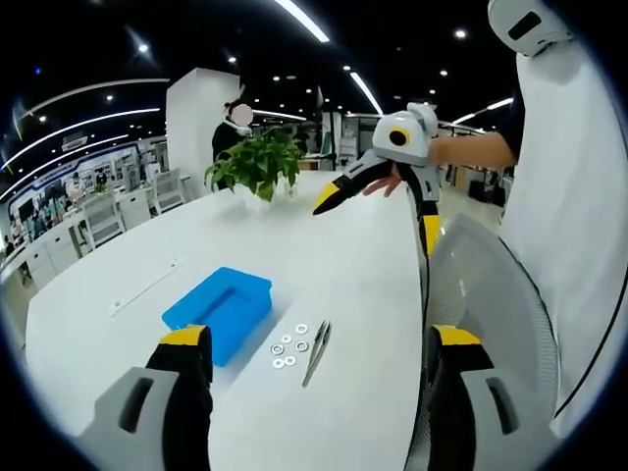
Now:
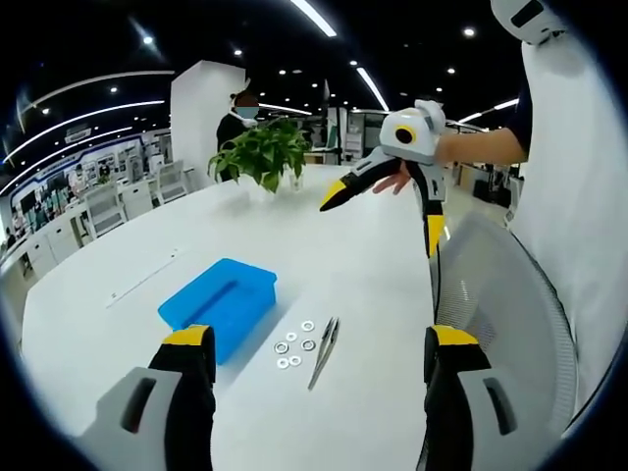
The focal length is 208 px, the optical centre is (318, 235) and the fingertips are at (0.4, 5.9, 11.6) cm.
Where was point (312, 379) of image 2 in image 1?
[305, 377]
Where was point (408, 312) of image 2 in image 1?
[401, 314]
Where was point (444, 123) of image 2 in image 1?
[436, 125]
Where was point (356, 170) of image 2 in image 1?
[349, 172]
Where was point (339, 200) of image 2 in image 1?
[332, 203]
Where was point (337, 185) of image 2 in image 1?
[329, 189]
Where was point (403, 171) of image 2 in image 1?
[395, 173]
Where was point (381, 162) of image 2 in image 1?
[373, 164]
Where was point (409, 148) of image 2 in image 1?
[402, 150]
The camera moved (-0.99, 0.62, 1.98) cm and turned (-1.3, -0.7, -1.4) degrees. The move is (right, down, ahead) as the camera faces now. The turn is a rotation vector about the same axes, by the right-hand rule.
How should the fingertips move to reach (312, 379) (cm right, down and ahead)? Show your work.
Match in image 1: (305, 377)
Lens distortion: too large to triangulate
Depth by eye ≈ 20.4 cm
Right of the camera ≈ -0.7 cm
Down from the camera ≈ 17.0 cm
Offset = (right, down, depth) − fingertips = (-0.7, 17.0, 20.4) − (0.4, 5.9, 11.6) = (-1.1, 11.1, 8.8) cm
Between the fingers? no
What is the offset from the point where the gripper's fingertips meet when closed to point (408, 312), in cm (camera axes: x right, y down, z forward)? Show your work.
Match in image 1: (401, 314)
Lens distortion: too large to triangulate
Depth by eye ≈ 29.8 cm
Right of the camera ≈ 14.7 cm
Down from the camera ≈ 12.5 cm
Offset = (right, down, depth) − fingertips = (14.7, 12.5, 29.8) − (0.4, 5.9, 11.6) = (14.3, 6.6, 18.2) cm
Between the fingers? no
